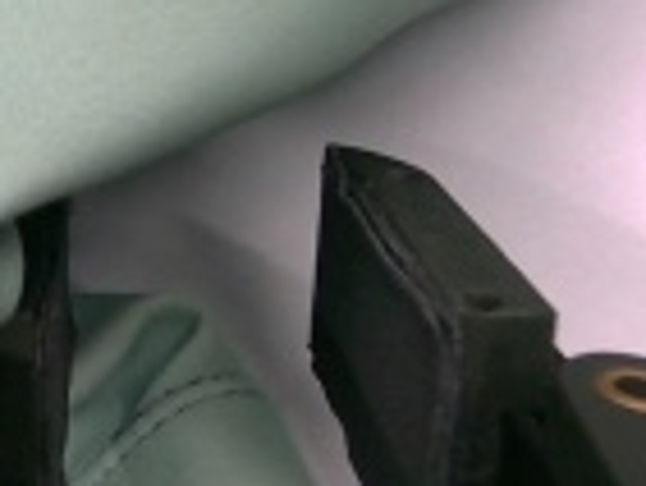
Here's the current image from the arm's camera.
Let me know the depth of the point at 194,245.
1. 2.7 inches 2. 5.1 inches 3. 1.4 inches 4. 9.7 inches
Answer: 2. 5.1 inches
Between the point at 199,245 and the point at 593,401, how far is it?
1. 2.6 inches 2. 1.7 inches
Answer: 1. 2.6 inches
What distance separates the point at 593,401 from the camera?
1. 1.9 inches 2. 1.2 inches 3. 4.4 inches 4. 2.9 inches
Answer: 4. 2.9 inches
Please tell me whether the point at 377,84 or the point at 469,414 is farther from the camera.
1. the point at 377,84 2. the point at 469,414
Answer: 1. the point at 377,84
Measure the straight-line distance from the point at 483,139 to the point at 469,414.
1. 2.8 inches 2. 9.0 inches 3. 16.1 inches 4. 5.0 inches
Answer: 1. 2.8 inches
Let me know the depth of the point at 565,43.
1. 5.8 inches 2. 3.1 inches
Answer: 1. 5.8 inches
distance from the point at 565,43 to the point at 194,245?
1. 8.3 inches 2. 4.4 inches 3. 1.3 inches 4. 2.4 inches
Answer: 4. 2.4 inches
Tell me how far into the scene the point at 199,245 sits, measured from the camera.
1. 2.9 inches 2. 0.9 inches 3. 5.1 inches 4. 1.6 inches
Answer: 3. 5.1 inches
